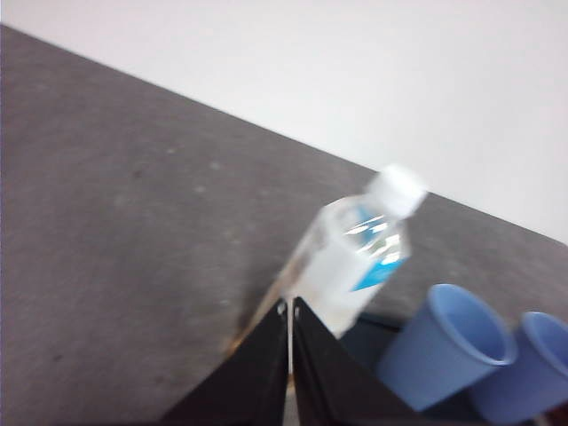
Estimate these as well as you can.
Q1. How far apart are the spot at pixel [169, 201] and the spot at pixel [147, 292] in real space, point to point?
a. 22 cm b. 14 cm c. 36 cm
A1. b

Q2. How far off is the spot at pixel [147, 292] from whoever took this picture?
a. 36 cm b. 18 cm
A2. a

Q3. does the spot at pixel [19, 22] exceed 90 cm in distance from the camera
a. Yes b. No
A3. b

Q4. Depth to the spot at pixel [285, 394], please.
a. 11 cm b. 16 cm
A4. a

Q5. Distance of the spot at pixel [429, 297] from the lens?
a. 54 cm b. 36 cm
A5. b

Q6. Range to the spot at pixel [86, 312]?
a. 57 cm b. 18 cm c. 32 cm d. 100 cm
A6. c

